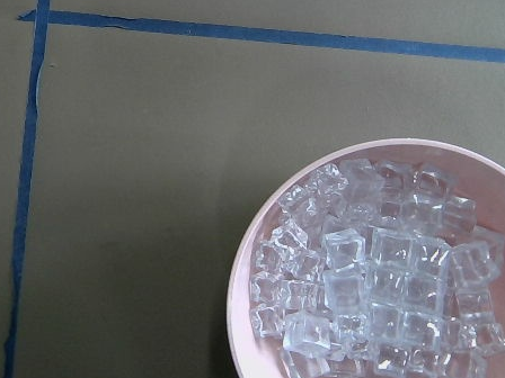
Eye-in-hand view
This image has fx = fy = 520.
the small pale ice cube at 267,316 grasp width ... 0.8 inches
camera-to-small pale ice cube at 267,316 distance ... 13.7 inches
